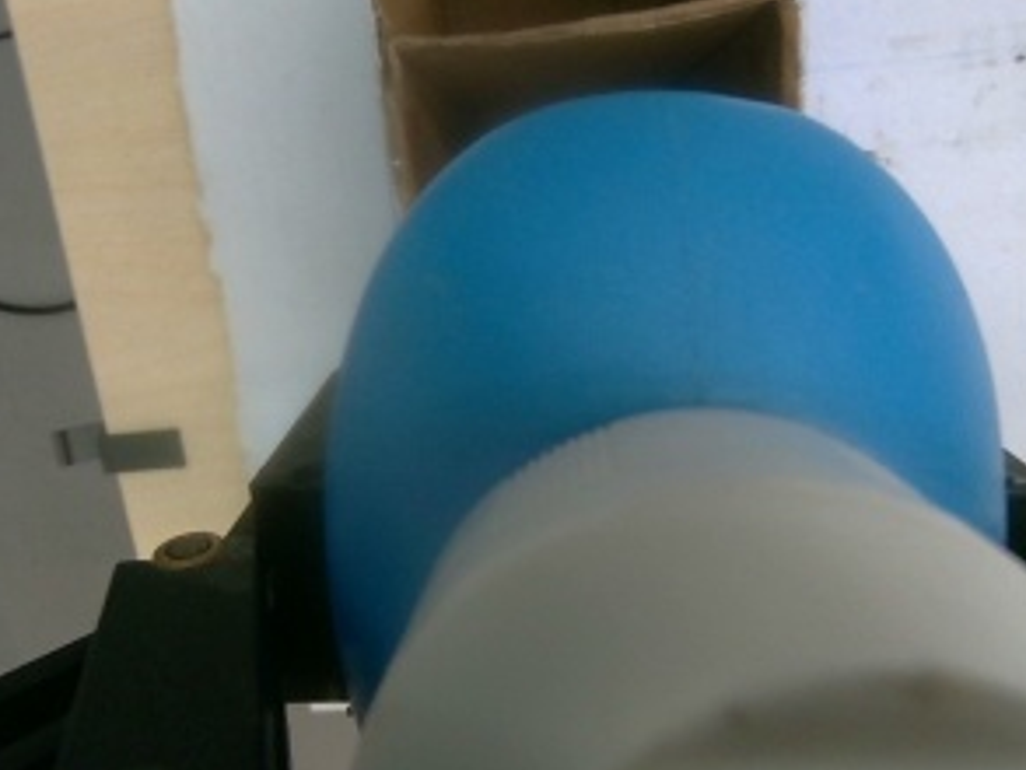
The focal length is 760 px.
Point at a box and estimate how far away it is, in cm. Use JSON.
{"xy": [513, 36], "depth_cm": 18.1}
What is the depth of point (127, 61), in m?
0.338
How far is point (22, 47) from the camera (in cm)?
33.8
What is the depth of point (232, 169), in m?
0.344
